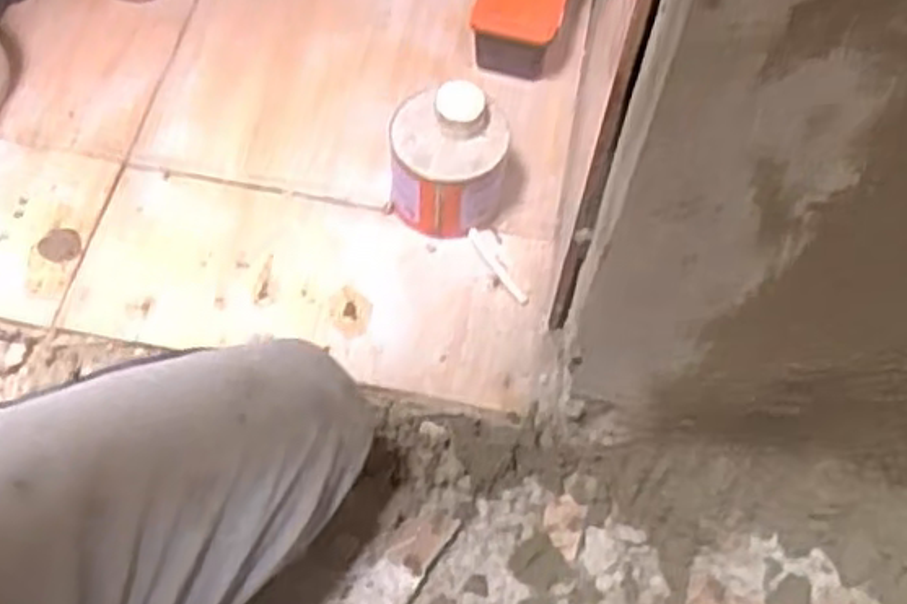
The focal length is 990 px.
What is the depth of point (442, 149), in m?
0.805
